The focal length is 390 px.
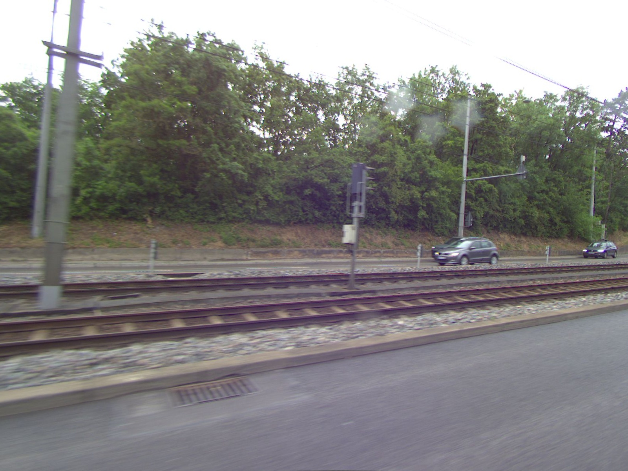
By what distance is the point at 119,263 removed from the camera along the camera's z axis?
1773 centimetres

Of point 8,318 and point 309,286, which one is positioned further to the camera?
point 309,286

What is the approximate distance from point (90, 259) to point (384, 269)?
13.2 meters

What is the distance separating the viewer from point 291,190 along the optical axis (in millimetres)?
24643

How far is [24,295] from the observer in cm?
827

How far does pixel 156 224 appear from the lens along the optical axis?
21.5 metres

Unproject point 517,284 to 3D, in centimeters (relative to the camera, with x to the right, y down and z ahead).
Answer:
(653, 151, 1194)

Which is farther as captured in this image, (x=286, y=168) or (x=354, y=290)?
(x=286, y=168)

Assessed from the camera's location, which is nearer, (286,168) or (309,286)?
(309,286)

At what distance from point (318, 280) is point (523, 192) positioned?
3229 cm

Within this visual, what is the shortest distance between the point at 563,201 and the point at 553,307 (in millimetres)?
36639

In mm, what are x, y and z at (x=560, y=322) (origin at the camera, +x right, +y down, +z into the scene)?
(4666, 1592, 7019)

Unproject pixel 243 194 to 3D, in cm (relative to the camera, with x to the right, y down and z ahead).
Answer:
(-418, -237, 2346)

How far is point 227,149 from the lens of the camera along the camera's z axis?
21.7m

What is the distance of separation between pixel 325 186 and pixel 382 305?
612 inches

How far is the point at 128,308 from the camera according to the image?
775 centimetres

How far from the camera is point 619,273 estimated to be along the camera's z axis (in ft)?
56.1

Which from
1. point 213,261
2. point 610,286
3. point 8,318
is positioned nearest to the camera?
point 8,318

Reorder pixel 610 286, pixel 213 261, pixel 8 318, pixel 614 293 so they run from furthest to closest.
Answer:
pixel 213 261
pixel 610 286
pixel 614 293
pixel 8 318

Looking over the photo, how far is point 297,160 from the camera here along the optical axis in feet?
81.0

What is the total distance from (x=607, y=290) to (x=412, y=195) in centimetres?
1664

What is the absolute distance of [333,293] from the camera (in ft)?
32.3

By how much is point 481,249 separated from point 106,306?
1842 centimetres
